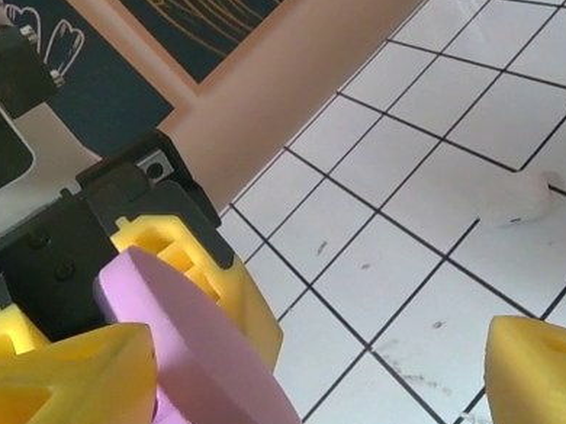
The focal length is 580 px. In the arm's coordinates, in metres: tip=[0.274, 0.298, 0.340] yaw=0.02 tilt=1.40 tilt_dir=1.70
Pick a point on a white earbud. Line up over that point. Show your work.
White earbud: at (514, 198)
Going straight down, the gripper lands: below the image
Offset right in the image: about 0.011 m
Offset up in the image: about 0.293 m
Image right, in the arm's axes = (cos(yaw), sin(yaw)) = (cos(0.02), sin(0.02)) = (1.000, 0.020)
Image up, in the arm's axes = (-sin(yaw), cos(yaw)) = (-0.020, 1.000)
Move = offset right * image right + offset up * image up = 0.011 * (1.000, 0.020) + 0.293 * (-0.020, 1.000) = (0.005, 0.293) m
New position = tip + move = (0.274, 0.298) + (0.005, 0.293) = (0.279, 0.591) m
Distance to move = sqrt(0.005^2 + 0.293^2) = 0.293 m
Lined up before moving (within 0.02 m)? 0.293 >= 0.02, so no
